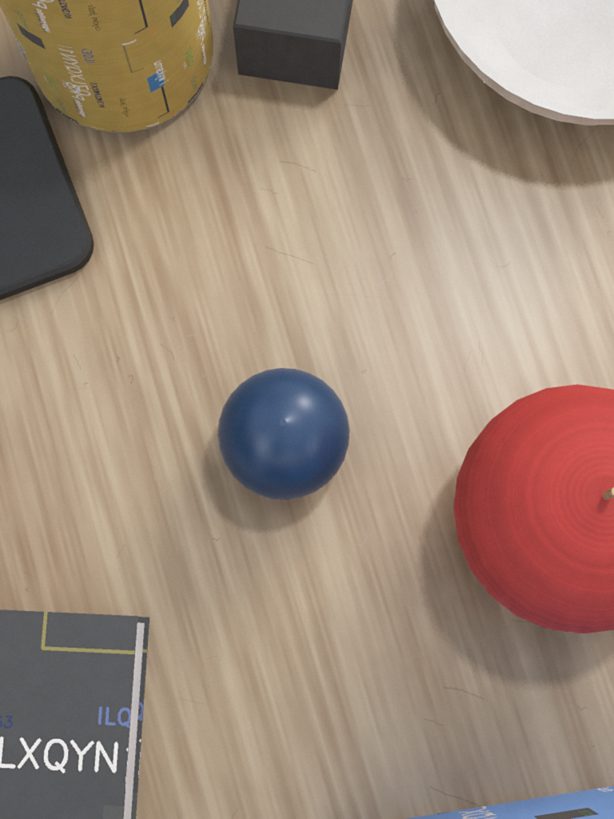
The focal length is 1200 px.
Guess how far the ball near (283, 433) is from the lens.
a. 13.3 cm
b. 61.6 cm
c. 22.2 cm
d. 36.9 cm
d.
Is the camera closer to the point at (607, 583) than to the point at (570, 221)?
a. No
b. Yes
b.
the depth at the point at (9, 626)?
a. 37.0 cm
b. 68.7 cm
a.
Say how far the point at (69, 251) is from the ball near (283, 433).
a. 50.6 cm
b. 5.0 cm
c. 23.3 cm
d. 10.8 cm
d.
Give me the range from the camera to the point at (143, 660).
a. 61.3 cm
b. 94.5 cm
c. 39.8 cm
c.
